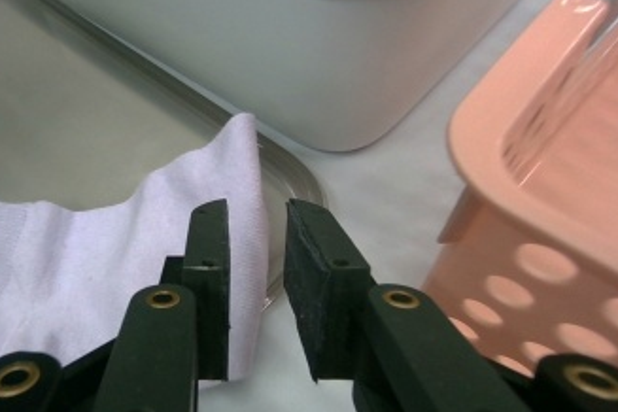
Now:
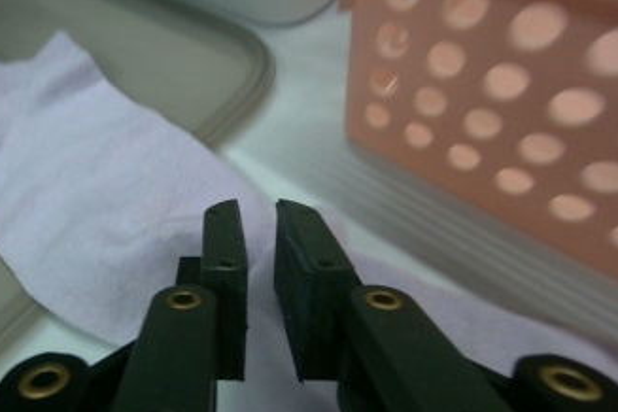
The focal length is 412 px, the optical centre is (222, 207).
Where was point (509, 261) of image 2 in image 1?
out of view
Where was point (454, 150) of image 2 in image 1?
hidden
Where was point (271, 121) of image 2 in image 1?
hidden
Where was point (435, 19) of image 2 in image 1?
[585, 307]
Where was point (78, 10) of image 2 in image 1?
[106, 102]
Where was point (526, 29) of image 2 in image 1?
out of view
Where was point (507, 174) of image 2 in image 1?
out of view
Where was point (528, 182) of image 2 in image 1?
out of view
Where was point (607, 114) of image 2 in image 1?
out of view
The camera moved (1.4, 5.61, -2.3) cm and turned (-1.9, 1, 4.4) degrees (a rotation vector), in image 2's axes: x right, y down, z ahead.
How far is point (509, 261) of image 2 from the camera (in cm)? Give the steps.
Same point in image 1: out of view, so can't triangulate
Depth ≈ 12.8 cm
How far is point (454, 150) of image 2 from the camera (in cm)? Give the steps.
Same point in image 1: hidden, so can't triangulate
Depth ≈ 12.5 cm
